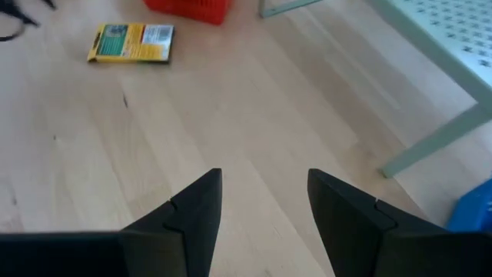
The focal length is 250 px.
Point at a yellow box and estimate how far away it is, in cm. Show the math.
Pixel: (132, 42)
Opposite edges: (94, 42), (172, 43)
Size in pixels = √((172 - 94)² + (43 - 42)²) = 78 px
Actual size ≈ 10.9 cm
Depth = focal length × actual size / size in pixels = 250 × 10.9 / 78 = 34.9 cm
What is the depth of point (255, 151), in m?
0.30
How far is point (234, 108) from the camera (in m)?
0.33
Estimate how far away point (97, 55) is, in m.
0.34
